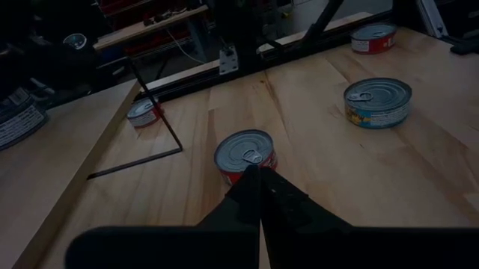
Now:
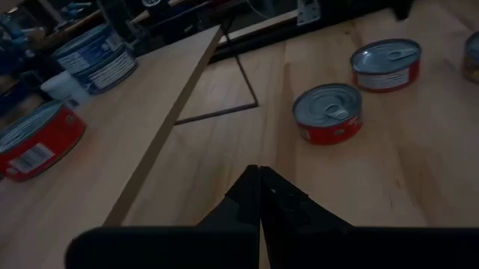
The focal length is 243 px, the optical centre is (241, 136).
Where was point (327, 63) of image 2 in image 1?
[246, 109]
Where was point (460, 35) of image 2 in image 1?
[342, 86]
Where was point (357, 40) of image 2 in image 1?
[270, 88]
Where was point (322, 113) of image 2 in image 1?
[240, 158]
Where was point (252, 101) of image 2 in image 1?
[178, 146]
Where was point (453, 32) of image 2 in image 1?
[337, 84]
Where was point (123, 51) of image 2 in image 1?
[29, 105]
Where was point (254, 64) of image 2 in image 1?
[180, 110]
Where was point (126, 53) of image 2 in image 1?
[32, 107]
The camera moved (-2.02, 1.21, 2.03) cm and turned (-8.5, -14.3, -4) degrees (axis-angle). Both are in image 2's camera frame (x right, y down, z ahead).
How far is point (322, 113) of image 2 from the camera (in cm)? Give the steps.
Match in image 1: (240, 158)
Lens distortion: small
Corrected for the turn = (240, 158) rotated by (8.5, 14.3, 4) degrees = (302, 124)
Parallax in x = 302 - 322 = -20 px
Pixels from centre = 302 - 241 = 61 px
Depth = (focal length * move right - pixels from centre * move ahead) / parallax = (243 * (-2.02) - 61 * 2.03) / (-20) = (-490.86 - 123.83) / (-20) = -614.69 / (-20) = 30.7 cm
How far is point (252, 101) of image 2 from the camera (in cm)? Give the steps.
Match in image 1: (178, 146)
Lens distortion: small
Corrected for the turn = (178, 146) rotated by (8.5, 14.3, 4) degrees = (241, 108)
Parallax in x = 241 - 252 = -11 px
Pixels from centre = 241 - 241 = 0 px
Depth = (focal length * move right - pixels from centre * move ahead) / parallax = (243 * (-2.02) - 0 * 2.03) / (-11) = (-490.86 - 0) / (-11) = -490.86 / (-11) = 44.6 cm
